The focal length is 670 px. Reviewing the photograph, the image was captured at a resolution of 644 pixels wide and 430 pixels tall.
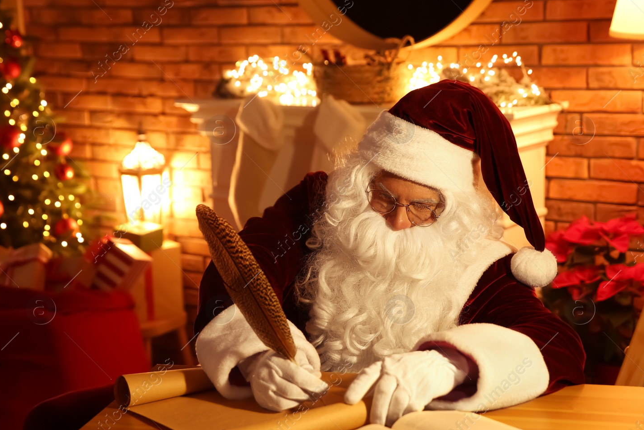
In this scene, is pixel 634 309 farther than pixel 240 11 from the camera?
No

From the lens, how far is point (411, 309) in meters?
1.57

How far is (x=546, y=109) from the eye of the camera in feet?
8.89

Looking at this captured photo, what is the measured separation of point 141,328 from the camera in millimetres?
3284

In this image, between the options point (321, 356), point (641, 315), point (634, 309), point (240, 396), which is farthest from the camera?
point (634, 309)

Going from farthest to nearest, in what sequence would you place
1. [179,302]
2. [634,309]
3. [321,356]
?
[179,302]
[634,309]
[321,356]

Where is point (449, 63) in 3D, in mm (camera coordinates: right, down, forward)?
(592, -706, 3129)

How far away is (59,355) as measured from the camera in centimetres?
250

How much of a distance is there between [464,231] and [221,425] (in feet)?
2.49

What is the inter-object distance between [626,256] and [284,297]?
1.69 m

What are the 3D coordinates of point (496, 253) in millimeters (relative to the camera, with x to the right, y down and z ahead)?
(420, 94, 1616)

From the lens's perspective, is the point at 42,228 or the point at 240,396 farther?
the point at 42,228

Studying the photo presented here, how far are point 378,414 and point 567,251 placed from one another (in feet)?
5.73

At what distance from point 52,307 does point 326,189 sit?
141 centimetres

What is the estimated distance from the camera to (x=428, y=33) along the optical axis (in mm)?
3042

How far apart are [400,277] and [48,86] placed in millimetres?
3513

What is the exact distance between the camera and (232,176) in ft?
10.2

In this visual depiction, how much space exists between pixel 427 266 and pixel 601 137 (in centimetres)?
166

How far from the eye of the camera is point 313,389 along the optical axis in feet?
3.74

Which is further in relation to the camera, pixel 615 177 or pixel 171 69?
pixel 171 69

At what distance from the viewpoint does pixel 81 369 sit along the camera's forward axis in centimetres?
248

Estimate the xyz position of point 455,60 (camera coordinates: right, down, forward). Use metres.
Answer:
(0.62, -0.71, 3.12)

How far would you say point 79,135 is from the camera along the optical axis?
4.26 metres
